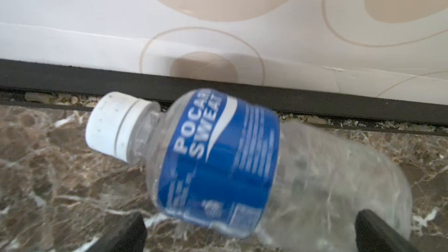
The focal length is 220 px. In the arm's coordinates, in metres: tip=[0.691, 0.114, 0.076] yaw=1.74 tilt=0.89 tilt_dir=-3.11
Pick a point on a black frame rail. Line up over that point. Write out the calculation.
Black frame rail: pixel (39, 81)
Going straight down, the gripper lands at: (247, 222)
Offset right in the picture: about -0.143 m
Offset up in the picture: about 0.083 m
Picture right, in the arm's axes = (cos(yaw), sin(yaw)) = (cos(1.74), sin(1.74)) = (-0.168, 0.986)
Picture up, in the arm's axes = (-sin(yaw), cos(yaw)) = (-0.986, -0.168)
Move = offset right * picture right + offset up * picture up = -0.143 * (-0.168, 0.986) + 0.083 * (-0.986, -0.168) = (-0.058, -0.155) m
Target = tip + move = (0.691, 0.114) + (-0.058, -0.155) = (0.633, -0.041) m
Length of the move = sqrt((-0.058)^2 + (-0.155)^2) = 0.165 m
Lined up before the move (within 0.02 m)? 0.165 >= 0.02, so no
